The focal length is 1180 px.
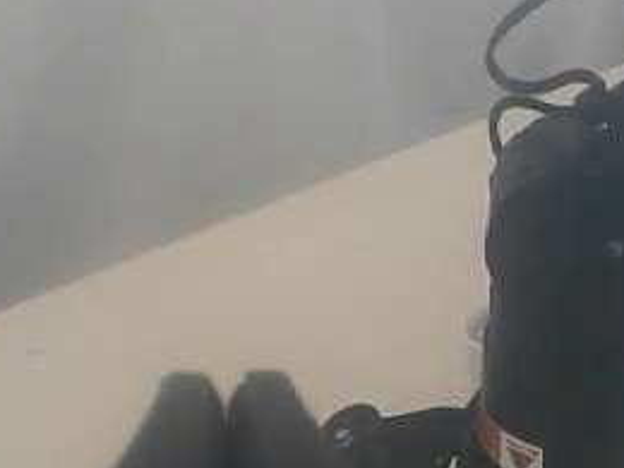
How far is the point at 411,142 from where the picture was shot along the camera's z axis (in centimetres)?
133.7

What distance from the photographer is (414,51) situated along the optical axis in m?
1.288

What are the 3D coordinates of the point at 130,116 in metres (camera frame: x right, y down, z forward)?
(-0.172, -0.112, 1.110)

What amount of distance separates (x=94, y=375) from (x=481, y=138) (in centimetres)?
42.2

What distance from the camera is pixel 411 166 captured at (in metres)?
0.929

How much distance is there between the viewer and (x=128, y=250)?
3.846 ft

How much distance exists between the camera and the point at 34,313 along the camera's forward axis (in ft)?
2.476

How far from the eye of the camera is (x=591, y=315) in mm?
373

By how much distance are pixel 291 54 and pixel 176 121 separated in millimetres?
141

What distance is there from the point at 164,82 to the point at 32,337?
1.441 ft

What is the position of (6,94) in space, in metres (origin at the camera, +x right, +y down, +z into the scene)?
(-0.271, -0.123, 1.027)

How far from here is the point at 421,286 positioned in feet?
2.519

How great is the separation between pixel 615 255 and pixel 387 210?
1.642 ft

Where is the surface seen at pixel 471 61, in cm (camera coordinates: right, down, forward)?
(18.1, -19.7, 135.0)

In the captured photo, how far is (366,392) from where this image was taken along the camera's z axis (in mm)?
669

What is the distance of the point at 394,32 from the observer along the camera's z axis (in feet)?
4.132
